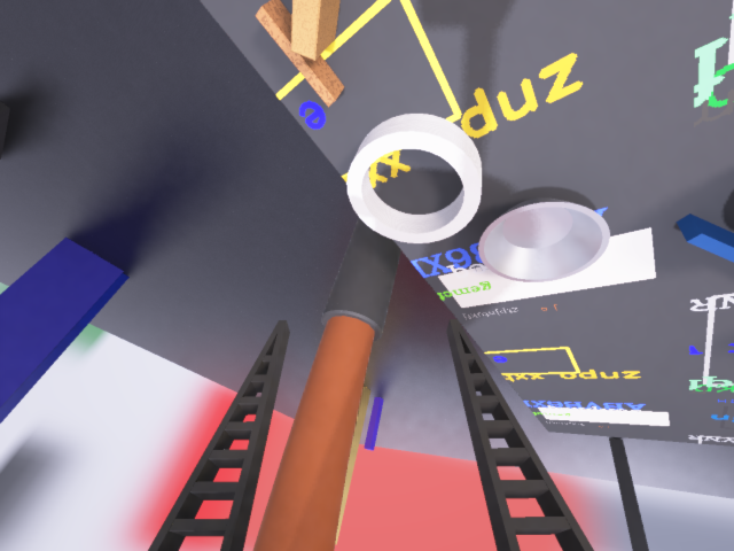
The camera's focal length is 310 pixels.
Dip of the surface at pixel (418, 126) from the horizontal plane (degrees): 89°
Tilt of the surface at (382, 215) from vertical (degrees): 1°
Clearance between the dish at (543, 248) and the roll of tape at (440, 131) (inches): 0.5 in
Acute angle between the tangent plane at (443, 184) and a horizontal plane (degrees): 0°
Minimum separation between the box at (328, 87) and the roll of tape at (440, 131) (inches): 1.3 in
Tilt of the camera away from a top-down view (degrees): 54°
